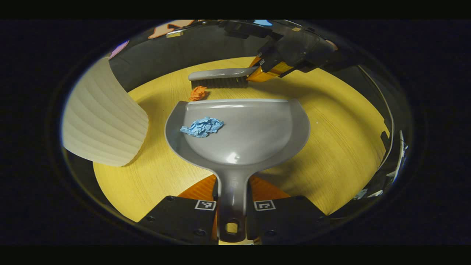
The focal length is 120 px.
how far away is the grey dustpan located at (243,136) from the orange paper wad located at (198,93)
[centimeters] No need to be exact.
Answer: Best guess: 15 cm.
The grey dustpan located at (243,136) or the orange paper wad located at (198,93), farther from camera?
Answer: My answer is the orange paper wad.
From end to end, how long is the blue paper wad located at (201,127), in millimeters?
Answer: Approximately 69 mm.
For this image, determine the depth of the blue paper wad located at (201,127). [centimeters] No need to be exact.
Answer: Roughly 18 cm.
